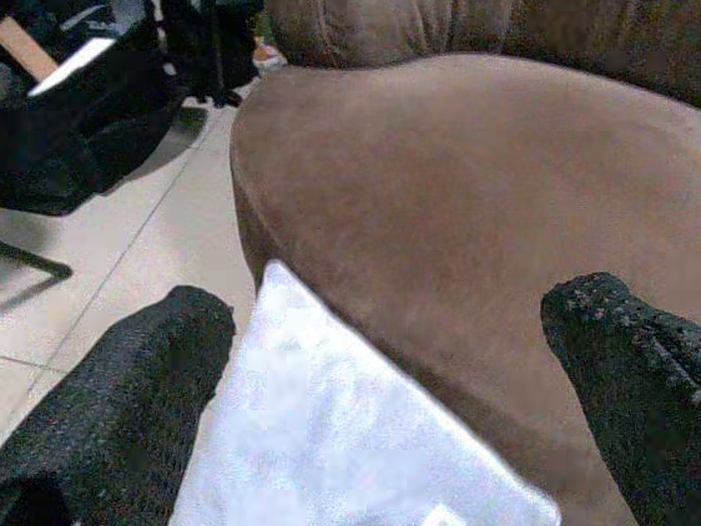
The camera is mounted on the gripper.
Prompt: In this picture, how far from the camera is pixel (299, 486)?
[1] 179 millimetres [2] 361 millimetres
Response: 2

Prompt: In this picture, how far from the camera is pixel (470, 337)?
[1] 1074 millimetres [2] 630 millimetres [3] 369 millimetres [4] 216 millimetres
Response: 3

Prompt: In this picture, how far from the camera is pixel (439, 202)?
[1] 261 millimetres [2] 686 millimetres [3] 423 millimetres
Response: 3

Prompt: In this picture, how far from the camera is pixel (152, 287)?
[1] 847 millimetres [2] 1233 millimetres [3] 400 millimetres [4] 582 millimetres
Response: 1

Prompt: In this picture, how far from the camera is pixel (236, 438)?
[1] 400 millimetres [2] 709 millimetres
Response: 1

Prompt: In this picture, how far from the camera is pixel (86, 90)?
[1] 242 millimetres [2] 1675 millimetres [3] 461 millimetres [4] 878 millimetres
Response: 4

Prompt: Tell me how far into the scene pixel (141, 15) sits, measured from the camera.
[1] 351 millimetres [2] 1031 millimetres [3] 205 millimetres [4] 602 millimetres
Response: 2

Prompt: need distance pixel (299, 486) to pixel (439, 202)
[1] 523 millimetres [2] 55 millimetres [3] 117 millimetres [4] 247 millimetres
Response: 4

